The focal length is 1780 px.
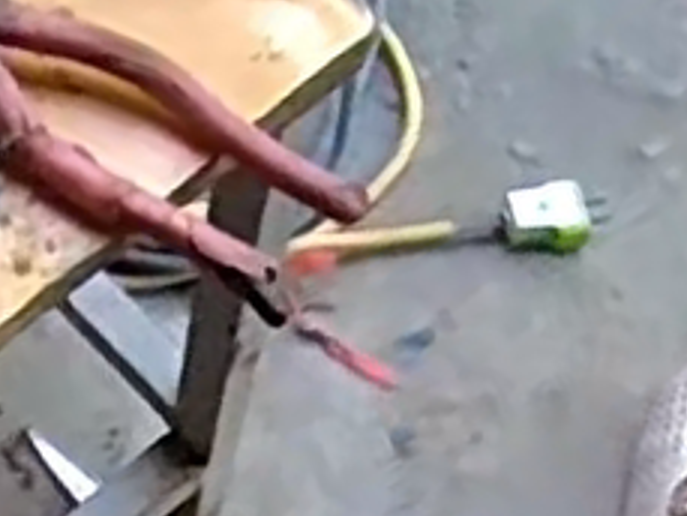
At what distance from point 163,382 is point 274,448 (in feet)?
0.529

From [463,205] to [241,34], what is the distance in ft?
1.731

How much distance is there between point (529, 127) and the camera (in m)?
1.093

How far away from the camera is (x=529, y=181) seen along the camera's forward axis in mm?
1080

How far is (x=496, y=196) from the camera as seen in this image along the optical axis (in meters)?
1.073

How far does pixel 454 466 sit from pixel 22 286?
0.510 metres

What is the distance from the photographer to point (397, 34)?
43.47 inches

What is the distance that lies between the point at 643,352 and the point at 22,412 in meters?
0.348

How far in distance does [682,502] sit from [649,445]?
1.94 inches

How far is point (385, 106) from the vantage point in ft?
3.565

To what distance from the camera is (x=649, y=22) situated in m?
1.142

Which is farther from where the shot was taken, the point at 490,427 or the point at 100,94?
the point at 490,427

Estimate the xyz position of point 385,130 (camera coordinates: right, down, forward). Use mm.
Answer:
(24, -76, 1078)

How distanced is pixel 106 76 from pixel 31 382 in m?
0.447

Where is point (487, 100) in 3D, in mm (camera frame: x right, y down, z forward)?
(85, -95, 1097)

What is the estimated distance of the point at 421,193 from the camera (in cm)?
107.1

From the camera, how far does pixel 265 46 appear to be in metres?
0.550

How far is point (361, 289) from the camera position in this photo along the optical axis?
1.042 metres

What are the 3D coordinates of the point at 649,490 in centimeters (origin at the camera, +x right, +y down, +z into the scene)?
(15.4, 11.9, 95.7)
